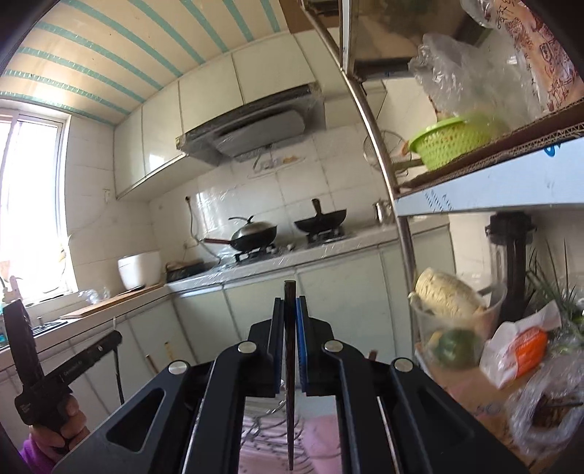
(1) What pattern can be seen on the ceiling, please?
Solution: Blue-green stripes on a pale background
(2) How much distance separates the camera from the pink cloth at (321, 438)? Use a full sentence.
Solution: Seen from the camera, the pink cloth at (321, 438) lies at a depth of 18.7 centimeters.
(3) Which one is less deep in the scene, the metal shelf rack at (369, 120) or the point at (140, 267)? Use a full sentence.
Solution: In this photo, of the metal shelf rack at (369, 120) and the point at (140, 267), the one closer to the camera is the metal shelf rack.
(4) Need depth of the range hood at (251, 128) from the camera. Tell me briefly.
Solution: The range hood at (251, 128) sits 121.4 centimeters from the camera.
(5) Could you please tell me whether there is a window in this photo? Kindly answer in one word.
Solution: Yes
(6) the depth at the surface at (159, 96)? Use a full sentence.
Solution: Measured from the camera, the surface at (159, 96) is 123.3 centimeters away.
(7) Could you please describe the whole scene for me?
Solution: This is a tilted view of a kitchen with pale cabinets, a counter along the wall and pans sitting on the stove beneath a range hood. A bright window is on the left, while shelves on the right hold a green basket, plastic bags and other household items. Black gripper parts are visible along the lower part of the picture.
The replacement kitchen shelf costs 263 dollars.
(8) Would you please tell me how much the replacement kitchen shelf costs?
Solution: The replacement kitchen shelf costs 263 dollars.
